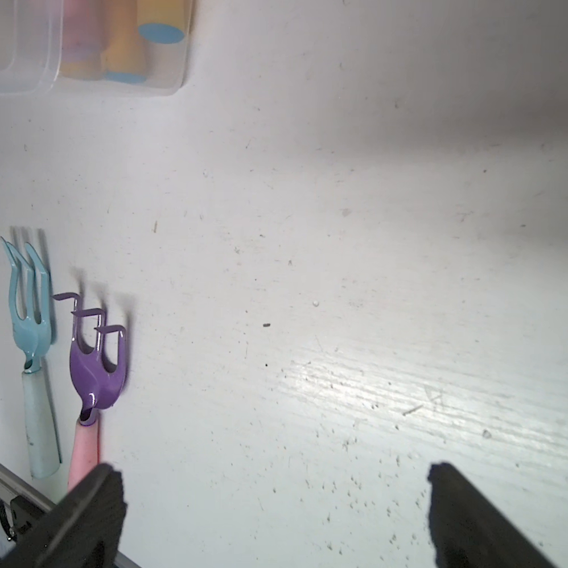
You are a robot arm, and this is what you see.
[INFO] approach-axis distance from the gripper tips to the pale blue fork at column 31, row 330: 9.2in
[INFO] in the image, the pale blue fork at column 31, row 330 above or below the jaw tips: above
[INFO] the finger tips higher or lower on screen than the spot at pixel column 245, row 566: higher
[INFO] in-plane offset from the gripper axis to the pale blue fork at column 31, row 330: 8.8in to the left, then 4.9in down
